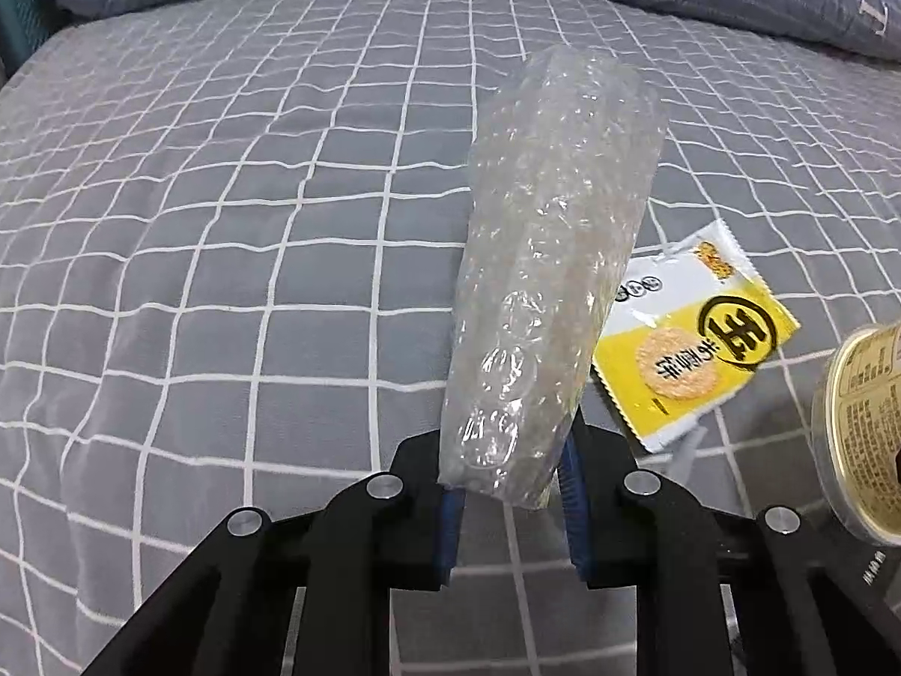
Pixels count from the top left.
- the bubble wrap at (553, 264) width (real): 1.4 inches
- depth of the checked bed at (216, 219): 8.5 inches
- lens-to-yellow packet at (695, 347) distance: 7.7 inches
